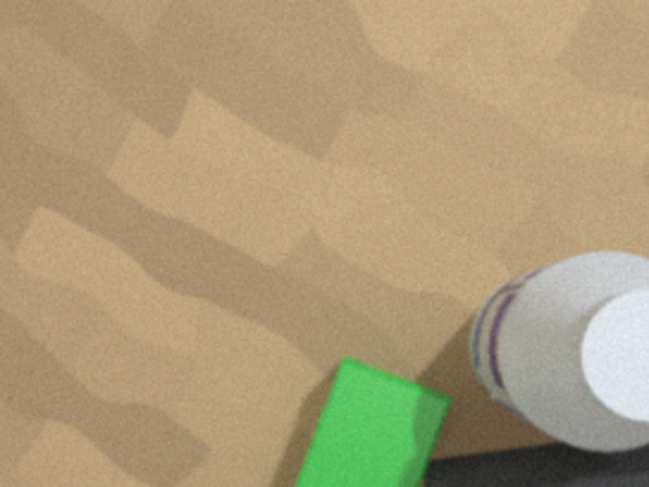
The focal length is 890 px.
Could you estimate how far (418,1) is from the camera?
1.112 feet

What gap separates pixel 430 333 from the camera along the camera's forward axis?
12.88 inches

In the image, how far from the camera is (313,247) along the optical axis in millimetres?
332

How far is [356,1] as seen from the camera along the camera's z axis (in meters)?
0.340

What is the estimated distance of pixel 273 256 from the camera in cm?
33.2

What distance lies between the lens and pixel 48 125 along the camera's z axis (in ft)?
1.119
